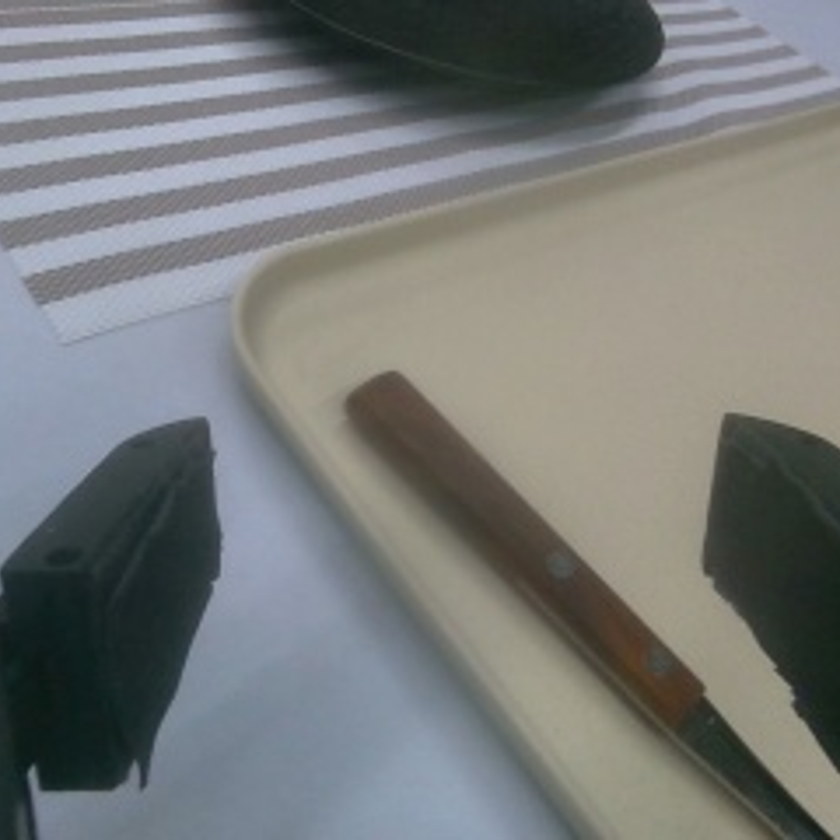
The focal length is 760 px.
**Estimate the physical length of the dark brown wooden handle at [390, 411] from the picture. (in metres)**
roughly 0.097 metres

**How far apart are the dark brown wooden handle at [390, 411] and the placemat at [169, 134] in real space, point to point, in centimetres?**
roughly 13.3 centimetres

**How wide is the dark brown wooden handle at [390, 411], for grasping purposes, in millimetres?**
roughly 15 millimetres

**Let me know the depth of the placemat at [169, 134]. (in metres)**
roughly 0.245 metres

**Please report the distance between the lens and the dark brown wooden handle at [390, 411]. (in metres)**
roughly 0.178 metres

